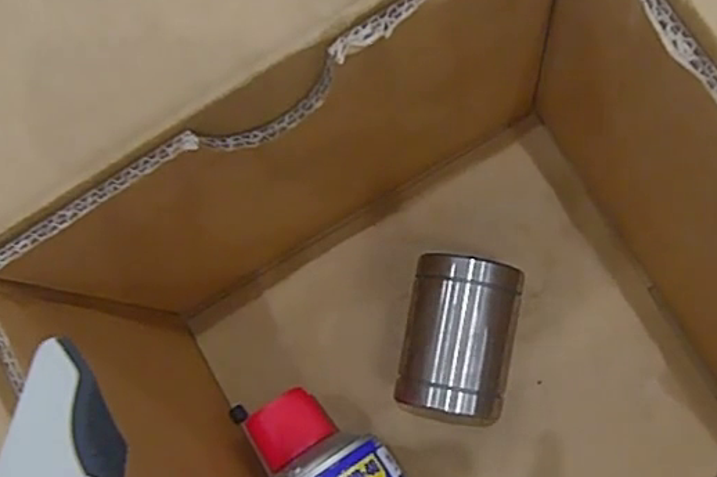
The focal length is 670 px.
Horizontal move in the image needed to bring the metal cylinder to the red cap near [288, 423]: left.
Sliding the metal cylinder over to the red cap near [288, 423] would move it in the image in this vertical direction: down.
